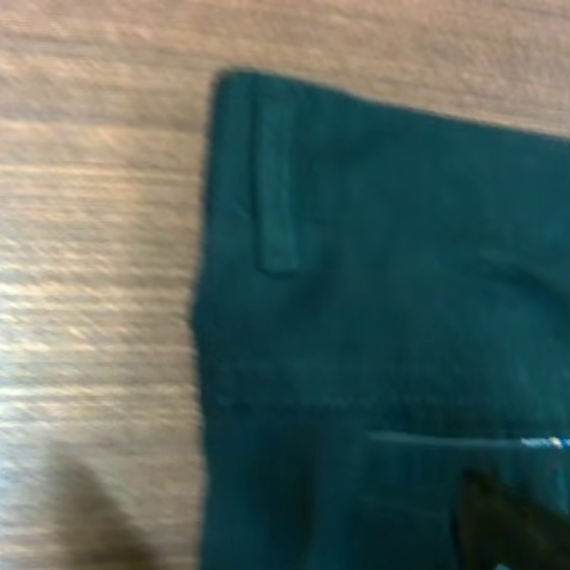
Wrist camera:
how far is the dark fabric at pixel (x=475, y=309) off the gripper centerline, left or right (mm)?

76 to the right

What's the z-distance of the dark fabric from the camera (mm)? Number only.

162

